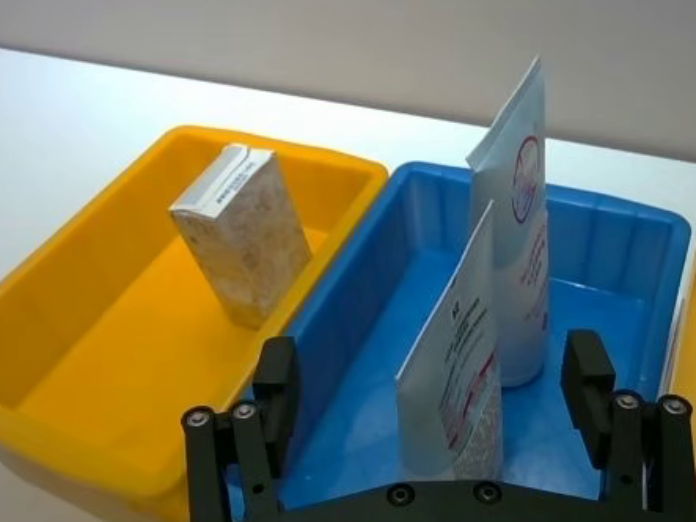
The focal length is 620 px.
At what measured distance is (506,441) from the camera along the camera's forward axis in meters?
0.336

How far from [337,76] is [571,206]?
301mm

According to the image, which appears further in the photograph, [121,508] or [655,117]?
[655,117]

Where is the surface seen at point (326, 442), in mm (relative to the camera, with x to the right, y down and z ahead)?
(-12, 103, 349)

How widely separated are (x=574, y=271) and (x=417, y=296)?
105mm

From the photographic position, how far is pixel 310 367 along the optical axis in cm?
33.3

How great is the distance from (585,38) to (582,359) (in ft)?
1.153

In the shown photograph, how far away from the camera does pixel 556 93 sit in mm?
485

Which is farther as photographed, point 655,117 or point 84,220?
point 655,117

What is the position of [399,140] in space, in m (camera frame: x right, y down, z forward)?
(0.046, -0.106, 0.547)

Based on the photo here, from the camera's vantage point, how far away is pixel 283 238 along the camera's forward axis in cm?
39.3

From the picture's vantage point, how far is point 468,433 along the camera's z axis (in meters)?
0.209

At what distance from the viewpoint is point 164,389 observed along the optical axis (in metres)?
0.396

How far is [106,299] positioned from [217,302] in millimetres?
78

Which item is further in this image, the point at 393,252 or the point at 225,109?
the point at 225,109

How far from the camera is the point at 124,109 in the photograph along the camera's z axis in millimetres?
649

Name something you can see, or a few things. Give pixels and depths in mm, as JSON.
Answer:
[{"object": "beige carton", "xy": [236, 231], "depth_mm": 353}]

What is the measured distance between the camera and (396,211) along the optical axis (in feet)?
1.301
